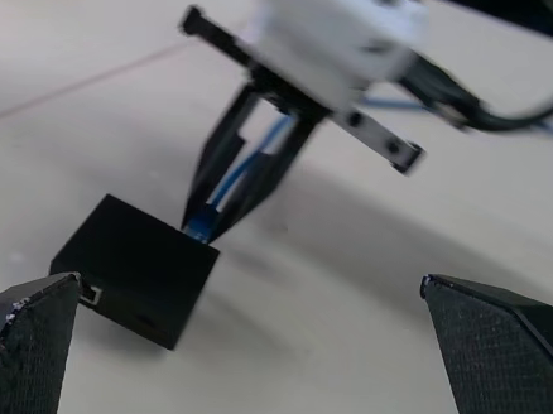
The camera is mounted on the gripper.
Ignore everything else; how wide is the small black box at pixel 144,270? around 53 millimetres
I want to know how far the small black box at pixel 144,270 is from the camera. around 186 millimetres
